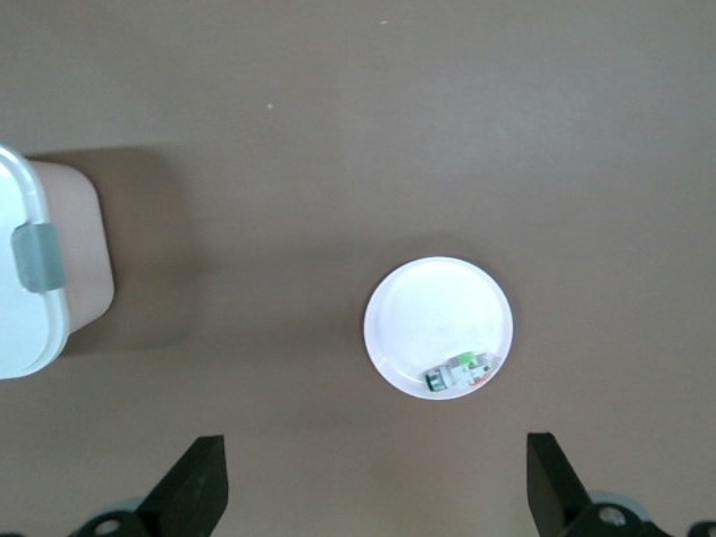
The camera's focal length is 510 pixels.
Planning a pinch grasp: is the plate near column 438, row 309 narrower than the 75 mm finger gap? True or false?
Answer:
false
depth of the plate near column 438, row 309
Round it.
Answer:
Looks like 64 cm.
